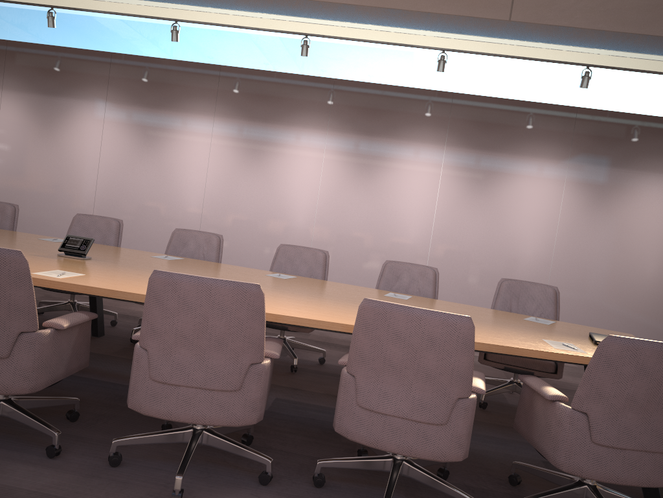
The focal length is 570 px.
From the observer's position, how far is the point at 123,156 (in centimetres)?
794

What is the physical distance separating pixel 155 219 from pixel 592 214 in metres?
5.78

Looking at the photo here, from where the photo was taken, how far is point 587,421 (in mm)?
2434

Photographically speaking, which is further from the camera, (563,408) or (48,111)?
(48,111)

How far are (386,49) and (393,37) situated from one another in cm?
450

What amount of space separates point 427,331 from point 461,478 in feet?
3.77

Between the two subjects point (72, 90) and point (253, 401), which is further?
point (72, 90)

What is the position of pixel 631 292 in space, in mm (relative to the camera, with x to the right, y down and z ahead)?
(3795, 553, 7260)

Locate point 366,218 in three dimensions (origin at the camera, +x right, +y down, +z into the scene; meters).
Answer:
(0.47, -0.40, 7.60)

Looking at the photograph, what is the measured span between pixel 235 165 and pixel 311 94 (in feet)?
4.54

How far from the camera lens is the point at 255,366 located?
2.48 metres

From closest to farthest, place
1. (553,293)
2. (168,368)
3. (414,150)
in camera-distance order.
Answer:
(168,368)
(553,293)
(414,150)

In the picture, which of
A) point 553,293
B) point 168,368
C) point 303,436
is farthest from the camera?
point 553,293

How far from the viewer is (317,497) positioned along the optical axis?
102 inches

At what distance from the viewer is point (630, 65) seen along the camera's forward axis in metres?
3.42

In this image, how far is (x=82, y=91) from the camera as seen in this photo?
797cm

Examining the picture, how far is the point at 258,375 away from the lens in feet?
8.15

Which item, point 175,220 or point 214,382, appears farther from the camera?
point 175,220

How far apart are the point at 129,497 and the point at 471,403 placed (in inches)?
58.0

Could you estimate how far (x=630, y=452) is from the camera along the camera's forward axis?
241 centimetres

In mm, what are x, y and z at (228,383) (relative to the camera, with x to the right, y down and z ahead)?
(-435, 566, 2417)

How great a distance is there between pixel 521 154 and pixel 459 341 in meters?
5.59

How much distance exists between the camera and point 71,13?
27.2 ft
